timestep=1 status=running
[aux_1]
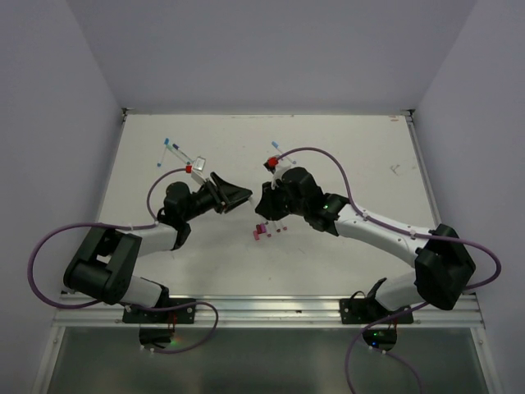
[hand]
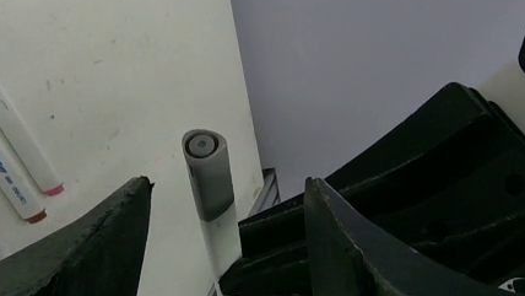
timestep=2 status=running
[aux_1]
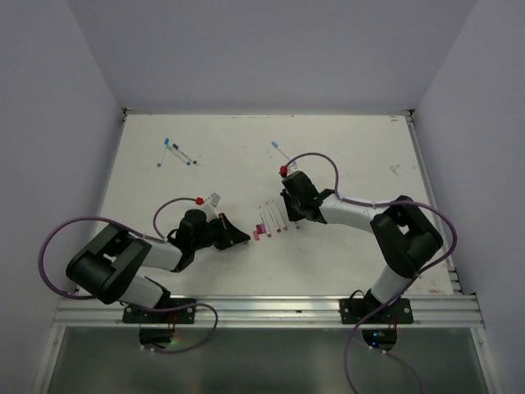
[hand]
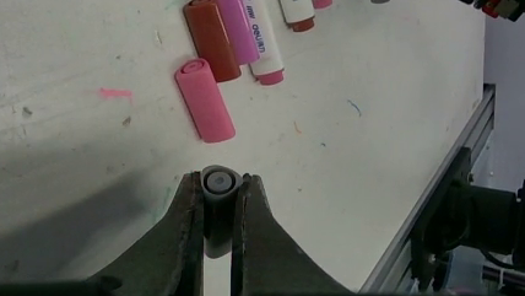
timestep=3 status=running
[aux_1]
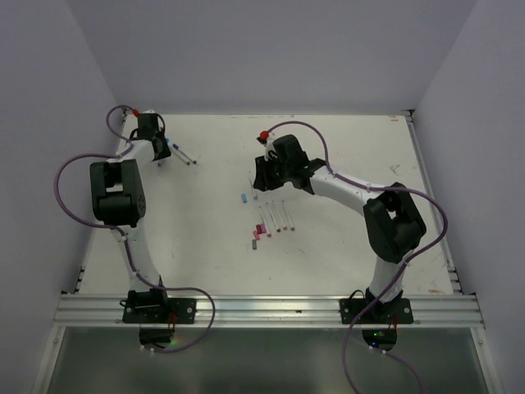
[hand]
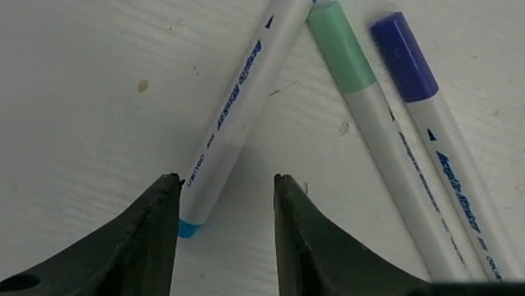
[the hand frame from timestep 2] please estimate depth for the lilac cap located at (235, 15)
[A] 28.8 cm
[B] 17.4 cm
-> B
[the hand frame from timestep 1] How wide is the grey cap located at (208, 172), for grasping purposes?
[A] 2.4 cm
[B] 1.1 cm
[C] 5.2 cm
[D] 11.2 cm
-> B
